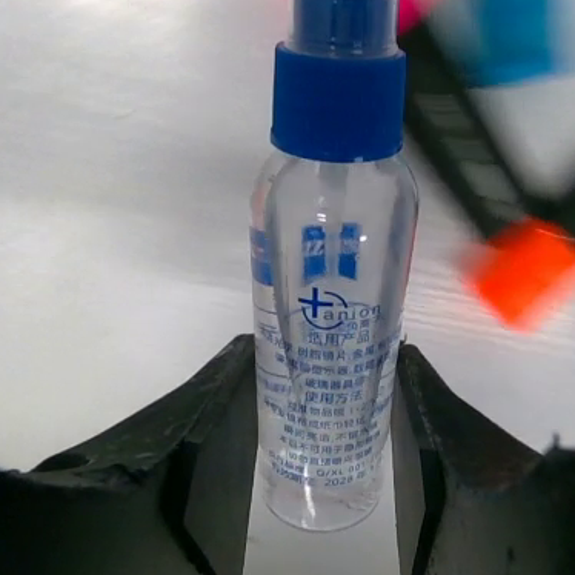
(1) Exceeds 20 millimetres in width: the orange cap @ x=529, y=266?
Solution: yes
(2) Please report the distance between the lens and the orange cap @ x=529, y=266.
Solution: 19.0 centimetres
